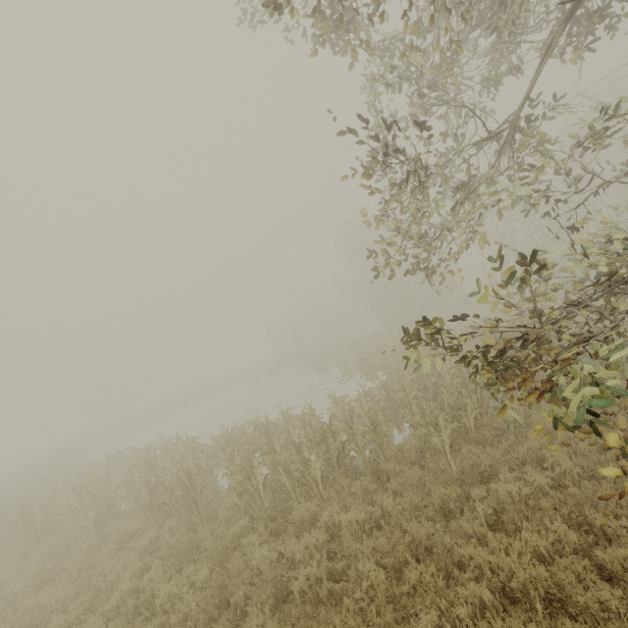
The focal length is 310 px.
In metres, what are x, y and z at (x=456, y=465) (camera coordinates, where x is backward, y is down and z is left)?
(-6.74, 3.25, -3.06)

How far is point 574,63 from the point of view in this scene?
5.98 meters

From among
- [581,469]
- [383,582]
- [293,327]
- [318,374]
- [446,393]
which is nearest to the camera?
[383,582]

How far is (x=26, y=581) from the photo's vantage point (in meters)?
9.05

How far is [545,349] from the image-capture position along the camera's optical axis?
3855 millimetres

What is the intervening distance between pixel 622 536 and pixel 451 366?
622cm

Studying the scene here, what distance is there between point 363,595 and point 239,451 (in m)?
6.23

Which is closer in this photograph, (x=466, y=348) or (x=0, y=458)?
(x=466, y=348)

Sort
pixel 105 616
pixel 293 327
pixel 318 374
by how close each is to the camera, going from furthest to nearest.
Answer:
pixel 293 327, pixel 318 374, pixel 105 616

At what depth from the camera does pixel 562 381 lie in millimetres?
3297

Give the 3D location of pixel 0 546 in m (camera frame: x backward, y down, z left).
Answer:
(-12.38, 9.15, 12.36)

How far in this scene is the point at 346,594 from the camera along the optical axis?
5168 millimetres

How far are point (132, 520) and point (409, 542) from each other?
950cm

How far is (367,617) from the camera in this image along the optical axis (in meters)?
4.74

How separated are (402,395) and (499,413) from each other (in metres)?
6.74

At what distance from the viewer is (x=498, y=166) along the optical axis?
5.60 metres

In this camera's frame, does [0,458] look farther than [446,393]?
Yes

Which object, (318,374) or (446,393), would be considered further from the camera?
(318,374)

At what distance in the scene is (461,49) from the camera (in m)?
3.63

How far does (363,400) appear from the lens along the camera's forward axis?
432 inches

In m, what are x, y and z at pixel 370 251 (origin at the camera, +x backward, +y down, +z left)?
(-6.29, -1.25, -1.13)

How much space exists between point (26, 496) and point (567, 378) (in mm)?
21486
